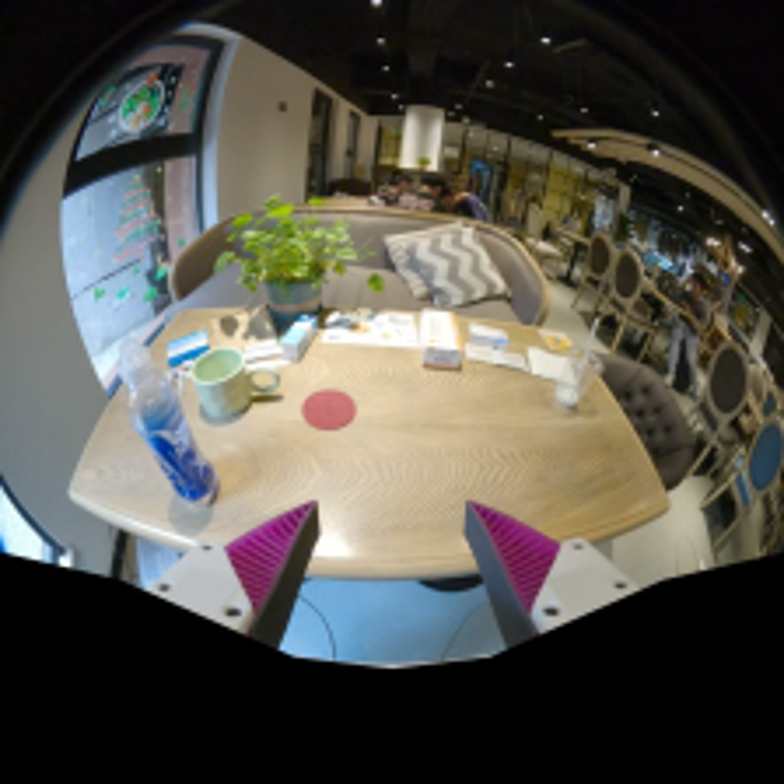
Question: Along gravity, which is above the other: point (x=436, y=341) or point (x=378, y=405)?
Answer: point (x=436, y=341)

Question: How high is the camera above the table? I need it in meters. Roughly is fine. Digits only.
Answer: 0.37

